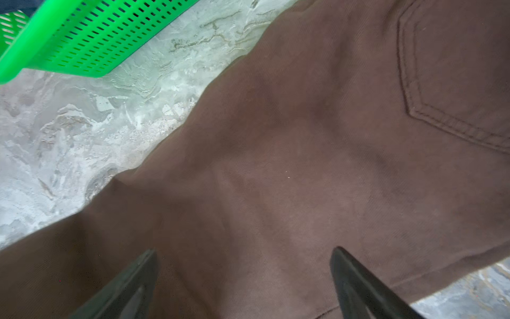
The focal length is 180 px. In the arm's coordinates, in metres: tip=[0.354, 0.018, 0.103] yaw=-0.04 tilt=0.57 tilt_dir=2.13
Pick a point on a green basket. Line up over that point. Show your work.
Green basket: pixel (78, 37)
Spot straight below the gripper: (271, 210)
Gap right in the picture: about -0.162 m
Gap up in the picture: about 0.154 m
Picture right, in the arm's axes = (cos(yaw), sin(yaw)) = (cos(-0.04), sin(-0.04)) = (0.999, -0.040)
Picture up, in the arm's axes = (-sin(yaw), cos(yaw)) = (0.040, 0.999)
Move = gap right * picture right + gap up * picture up = -0.162 * (0.999, -0.040) + 0.154 * (0.040, 0.999) = (-0.156, 0.160) m
Goal = tip + move = (0.354, 0.018) + (-0.156, 0.160) = (0.198, 0.178) m
Distance to move = sqrt((-0.156)^2 + 0.160^2) = 0.223 m
Lined up before the move (within 0.02 m)? 0.223 >= 0.02, so no
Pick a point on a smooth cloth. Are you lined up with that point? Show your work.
Smooth cloth: pixel (342, 141)
Spot straight below the gripper: (271, 210)
Gap right in the picture: about 0.063 m
Gap up in the picture: about 0.062 m
Picture right, in the arm's axes = (cos(yaw), sin(yaw)) = (cos(-0.04), sin(-0.04)) = (0.999, -0.040)
Picture up, in the arm's axes = (-sin(yaw), cos(yaw)) = (0.040, 0.999)
Move = gap right * picture right + gap up * picture up = 0.063 * (0.999, -0.040) + 0.062 * (0.040, 0.999) = (0.065, 0.059) m
Goal = tip + move = (0.354, 0.018) + (0.065, 0.059) = (0.419, 0.077) m
Distance to move = sqrt(0.065^2 + 0.059^2) = 0.088 m
Lined up (within 0.02 m)? 0.088 >= 0.02, so no
